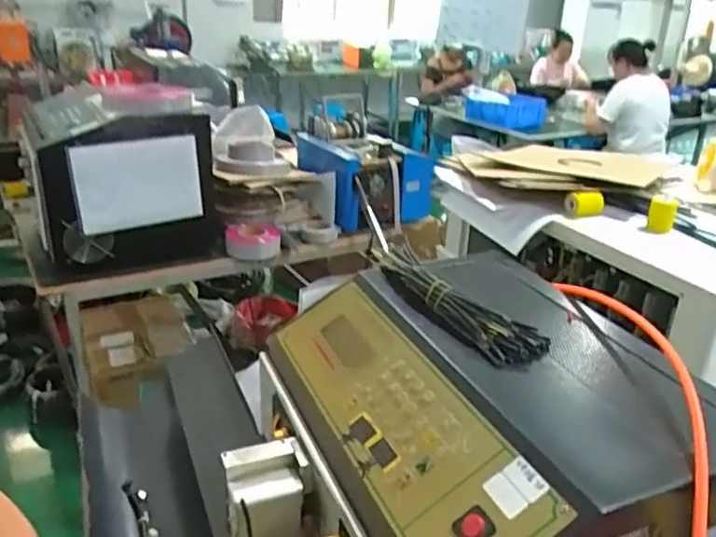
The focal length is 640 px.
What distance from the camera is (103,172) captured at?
1.595m

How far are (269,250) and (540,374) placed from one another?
129.3 cm

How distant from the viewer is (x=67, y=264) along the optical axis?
163.2cm

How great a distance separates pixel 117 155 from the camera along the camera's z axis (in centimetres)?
159.7

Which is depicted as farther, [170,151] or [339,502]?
[170,151]

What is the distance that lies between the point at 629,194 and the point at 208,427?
30.26 inches

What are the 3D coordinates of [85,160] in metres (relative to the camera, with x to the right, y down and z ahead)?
(-0.674, -0.266, 1.579)

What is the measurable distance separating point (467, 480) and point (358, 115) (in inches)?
76.15

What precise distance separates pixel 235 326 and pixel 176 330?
0.597m

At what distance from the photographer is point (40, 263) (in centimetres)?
166.2

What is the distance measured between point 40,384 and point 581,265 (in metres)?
2.009

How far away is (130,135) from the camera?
1620 mm

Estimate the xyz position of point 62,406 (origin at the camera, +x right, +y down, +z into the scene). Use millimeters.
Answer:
(-1023, 480, 2217)

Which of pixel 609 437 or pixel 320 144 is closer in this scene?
pixel 609 437

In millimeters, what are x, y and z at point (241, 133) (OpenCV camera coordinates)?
(-423, -491, 2329)

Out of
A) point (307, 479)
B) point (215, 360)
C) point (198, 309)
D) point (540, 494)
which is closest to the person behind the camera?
point (540, 494)

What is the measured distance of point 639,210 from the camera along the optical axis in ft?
3.414

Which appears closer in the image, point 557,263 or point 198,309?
point 557,263

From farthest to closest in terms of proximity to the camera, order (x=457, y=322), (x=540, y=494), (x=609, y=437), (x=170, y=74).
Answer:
(x=170, y=74)
(x=457, y=322)
(x=609, y=437)
(x=540, y=494)

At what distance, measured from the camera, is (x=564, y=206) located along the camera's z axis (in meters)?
1.034

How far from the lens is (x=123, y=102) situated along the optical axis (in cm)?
170.4

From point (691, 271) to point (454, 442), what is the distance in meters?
0.594

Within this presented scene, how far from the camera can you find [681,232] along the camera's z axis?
37.47 inches
